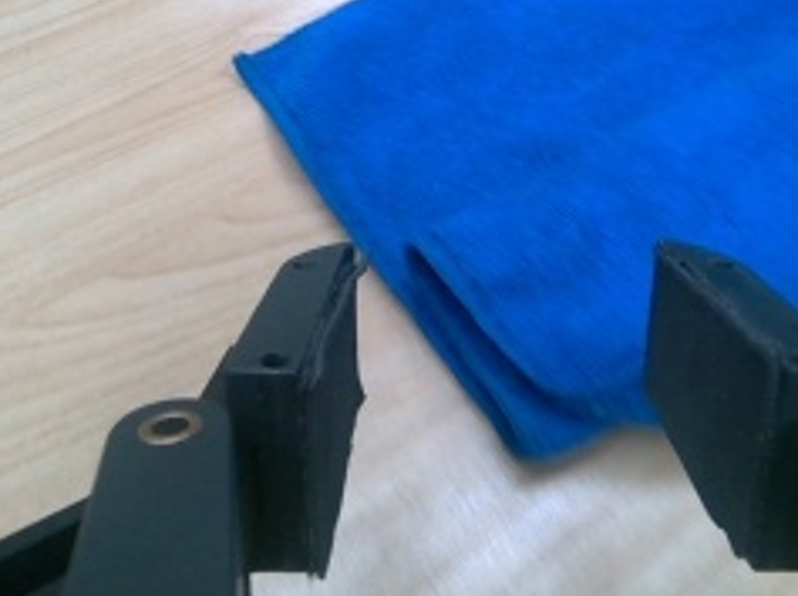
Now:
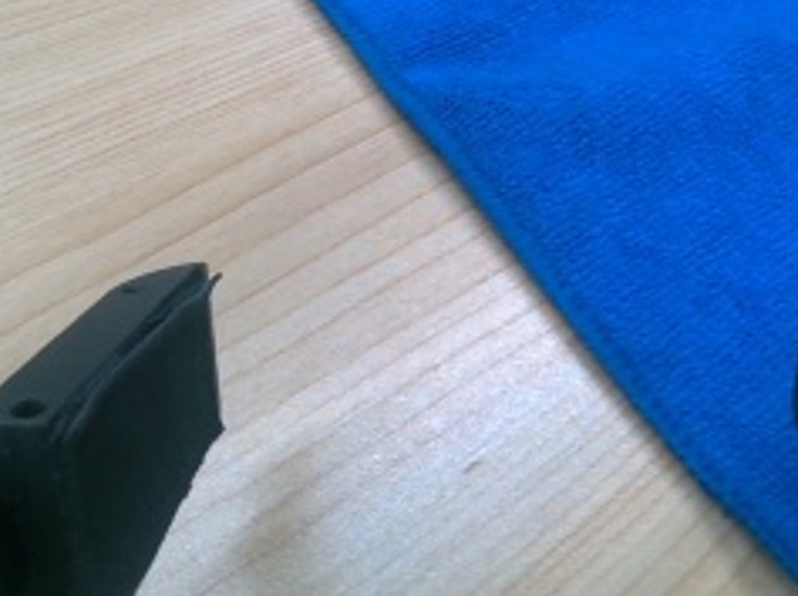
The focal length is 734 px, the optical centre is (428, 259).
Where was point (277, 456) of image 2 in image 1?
out of view
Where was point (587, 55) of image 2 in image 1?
hidden
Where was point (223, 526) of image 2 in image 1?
out of view
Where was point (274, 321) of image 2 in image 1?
out of view
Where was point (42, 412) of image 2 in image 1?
on the gripper
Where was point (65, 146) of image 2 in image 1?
hidden
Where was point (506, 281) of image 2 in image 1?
out of view
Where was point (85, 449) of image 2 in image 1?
on the gripper
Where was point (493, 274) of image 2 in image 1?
out of view
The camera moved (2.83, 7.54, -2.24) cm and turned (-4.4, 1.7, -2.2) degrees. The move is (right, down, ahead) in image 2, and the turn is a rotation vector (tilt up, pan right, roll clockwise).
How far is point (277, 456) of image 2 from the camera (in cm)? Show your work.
Match in image 1: out of view, so can't triangulate
Depth ≈ 12.9 cm
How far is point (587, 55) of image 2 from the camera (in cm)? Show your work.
Match in image 1: hidden, so can't triangulate
Depth ≈ 17.6 cm
